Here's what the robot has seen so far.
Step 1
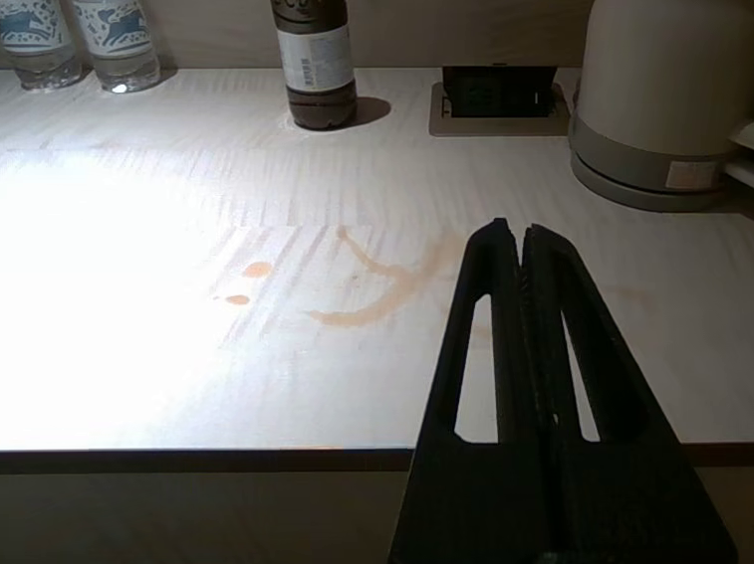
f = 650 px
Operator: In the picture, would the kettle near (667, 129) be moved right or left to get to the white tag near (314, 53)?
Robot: left
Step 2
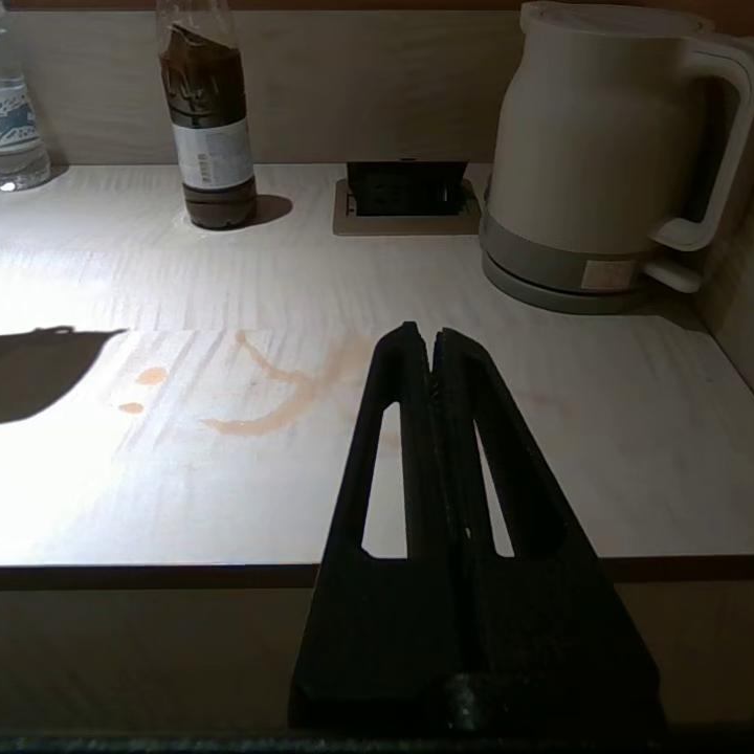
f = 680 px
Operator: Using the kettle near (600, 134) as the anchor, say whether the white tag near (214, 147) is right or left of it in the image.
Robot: left
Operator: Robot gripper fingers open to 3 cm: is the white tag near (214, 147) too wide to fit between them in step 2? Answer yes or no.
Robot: Yes
